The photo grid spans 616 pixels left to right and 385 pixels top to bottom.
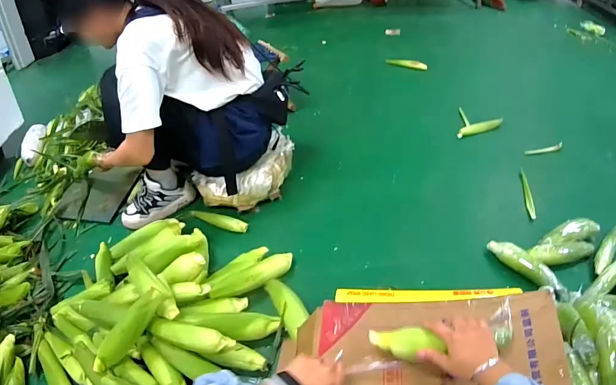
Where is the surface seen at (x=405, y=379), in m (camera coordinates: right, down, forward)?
(0.157, 0.292, 0.521)

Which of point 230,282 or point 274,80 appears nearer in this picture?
point 230,282

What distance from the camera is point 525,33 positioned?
230.0cm

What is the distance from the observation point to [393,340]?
0.530m

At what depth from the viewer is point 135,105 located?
31.80 inches

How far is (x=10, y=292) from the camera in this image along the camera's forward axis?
0.804m

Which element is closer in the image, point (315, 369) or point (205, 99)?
point (315, 369)

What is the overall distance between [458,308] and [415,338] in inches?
4.69

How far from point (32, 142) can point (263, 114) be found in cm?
126.2

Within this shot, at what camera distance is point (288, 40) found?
7.478ft

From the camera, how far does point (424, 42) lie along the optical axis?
2.154 meters

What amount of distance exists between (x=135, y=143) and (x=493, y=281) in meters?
0.965

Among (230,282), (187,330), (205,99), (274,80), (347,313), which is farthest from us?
(274,80)

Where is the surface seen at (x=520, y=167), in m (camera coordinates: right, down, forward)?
(0.750, -0.085, 1.160)

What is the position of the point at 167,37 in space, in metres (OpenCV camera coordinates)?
(-0.336, -0.377, 0.805)

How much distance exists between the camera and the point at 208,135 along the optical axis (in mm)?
943

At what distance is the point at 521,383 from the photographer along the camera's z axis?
362mm

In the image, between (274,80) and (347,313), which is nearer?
(347,313)

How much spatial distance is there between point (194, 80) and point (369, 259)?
0.639m

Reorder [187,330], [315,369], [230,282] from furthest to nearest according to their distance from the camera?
[230,282] > [187,330] > [315,369]

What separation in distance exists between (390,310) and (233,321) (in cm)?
33.7

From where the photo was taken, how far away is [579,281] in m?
0.790

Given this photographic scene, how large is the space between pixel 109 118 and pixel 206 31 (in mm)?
356
